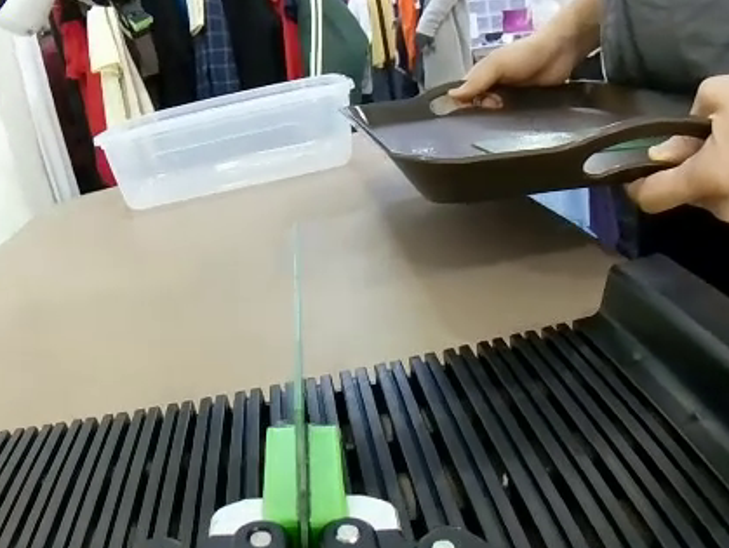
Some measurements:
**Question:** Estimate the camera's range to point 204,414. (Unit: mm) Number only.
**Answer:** 259

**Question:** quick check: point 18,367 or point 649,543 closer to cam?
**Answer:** point 649,543

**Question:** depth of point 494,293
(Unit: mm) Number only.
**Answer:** 370

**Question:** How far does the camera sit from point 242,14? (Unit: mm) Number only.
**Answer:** 1792

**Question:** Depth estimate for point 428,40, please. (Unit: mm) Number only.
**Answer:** 3280

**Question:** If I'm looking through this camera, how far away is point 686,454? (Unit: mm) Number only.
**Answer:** 201

